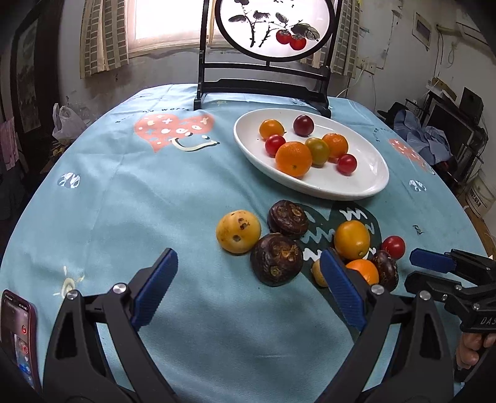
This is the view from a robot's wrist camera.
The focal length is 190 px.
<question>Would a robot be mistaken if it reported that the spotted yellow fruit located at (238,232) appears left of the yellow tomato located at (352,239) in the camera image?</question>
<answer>no</answer>
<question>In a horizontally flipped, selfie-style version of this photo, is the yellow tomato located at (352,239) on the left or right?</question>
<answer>left</answer>
